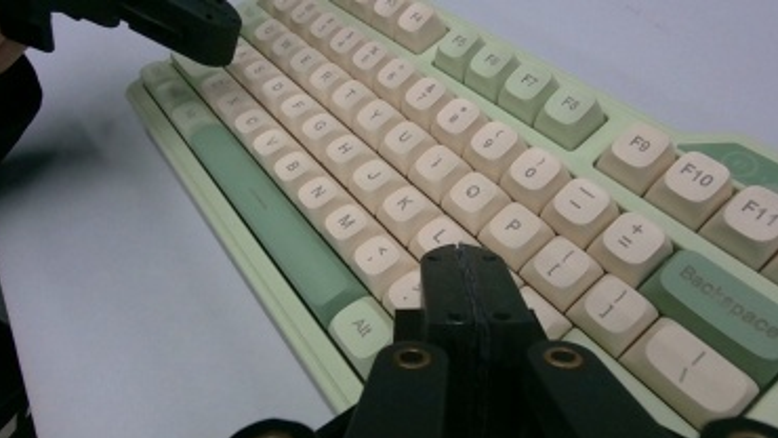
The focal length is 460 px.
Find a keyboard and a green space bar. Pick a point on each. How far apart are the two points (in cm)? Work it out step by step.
Keyboard: at (385, 140), depth ≈ 17.3 cm
Green space bar: at (326, 285), depth ≈ 14.8 cm
Offset in the image plane ≈ 5.6 cm
Depth offset = 17.3 - 14.8 = 2.5 cm
Straight-line distance = sqrt(offset in the image plane^2 + depth offset^2) = sqrt(5.6^2 + 2.5^2) = 6.1 cm
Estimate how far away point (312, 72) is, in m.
0.206
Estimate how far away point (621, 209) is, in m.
0.143
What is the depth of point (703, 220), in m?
0.133
